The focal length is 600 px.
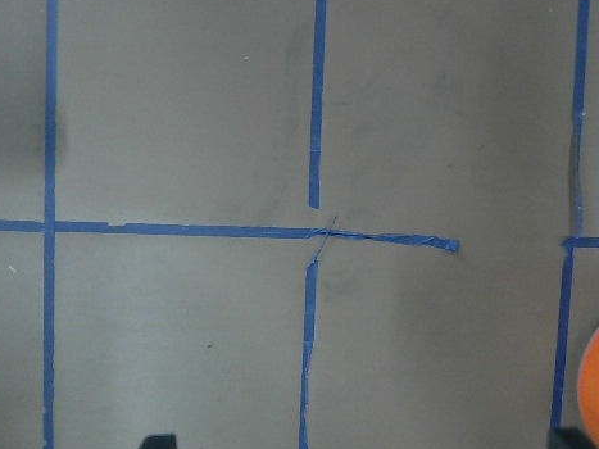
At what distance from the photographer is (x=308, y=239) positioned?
55.0 cm

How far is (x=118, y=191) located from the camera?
55.2 centimetres

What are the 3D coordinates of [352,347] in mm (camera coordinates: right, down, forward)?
(49, 114, 554)

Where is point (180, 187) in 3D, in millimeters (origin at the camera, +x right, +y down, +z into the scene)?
(-109, -34, 550)

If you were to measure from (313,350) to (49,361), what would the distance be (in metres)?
0.25

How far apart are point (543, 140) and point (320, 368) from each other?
11.58 inches

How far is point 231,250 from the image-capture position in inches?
21.75

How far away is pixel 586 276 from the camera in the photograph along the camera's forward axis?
1.788 feet

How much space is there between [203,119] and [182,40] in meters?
0.07

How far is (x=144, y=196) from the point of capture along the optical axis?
0.55 m

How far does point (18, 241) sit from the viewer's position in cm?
55.7

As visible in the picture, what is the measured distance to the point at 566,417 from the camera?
55.3cm

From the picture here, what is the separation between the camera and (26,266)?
1.830 ft

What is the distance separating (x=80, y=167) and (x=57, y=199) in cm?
3.7

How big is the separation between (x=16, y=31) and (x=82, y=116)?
0.10m

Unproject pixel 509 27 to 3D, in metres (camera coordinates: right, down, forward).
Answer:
(0.190, -0.178, 0.535)

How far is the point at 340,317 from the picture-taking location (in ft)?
1.81

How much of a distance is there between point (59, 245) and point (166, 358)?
14.4 centimetres
